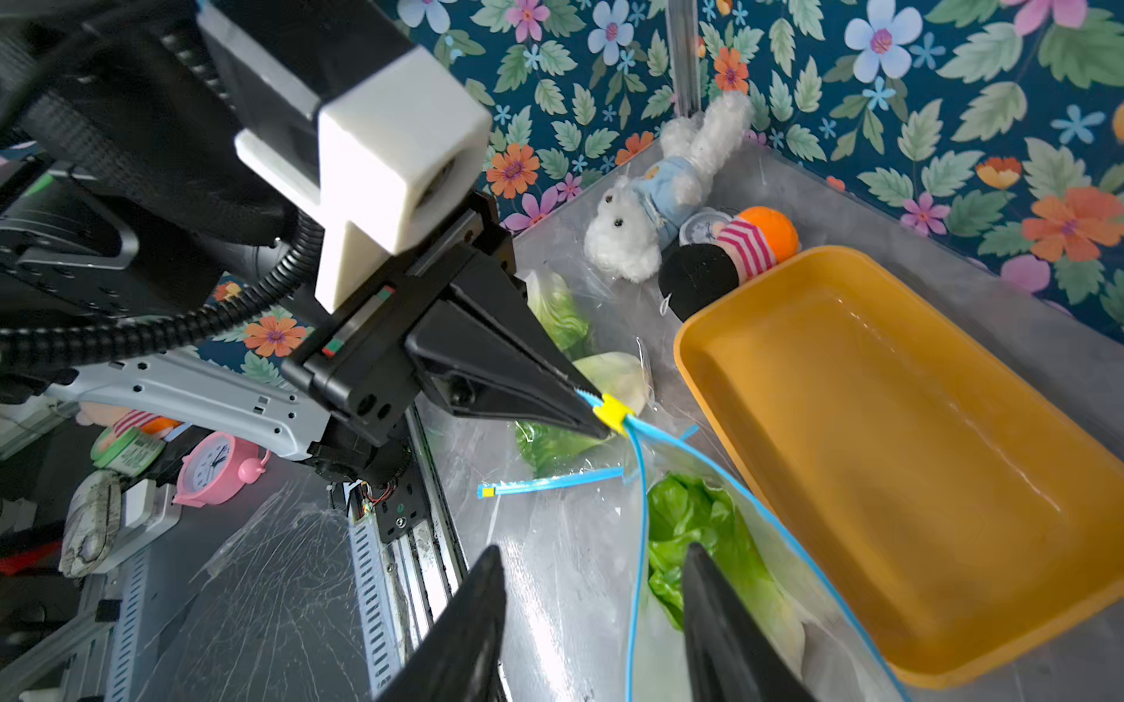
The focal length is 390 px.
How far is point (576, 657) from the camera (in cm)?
40.6
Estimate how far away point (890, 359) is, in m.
0.45
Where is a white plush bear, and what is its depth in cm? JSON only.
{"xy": [646, 206], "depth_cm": 56.3}
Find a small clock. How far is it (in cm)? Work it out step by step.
Position in the image: (224, 464)
Edges: (183, 463), (254, 481)
Apparent span = √((254 − 183)² + (481 − 463)²) = 73 px
True span ≈ 12.7 cm
Distance = focal length × true span ÷ apparent span = 390 × 12.7 ÷ 73 = 67.8 cm
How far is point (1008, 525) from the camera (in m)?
0.35
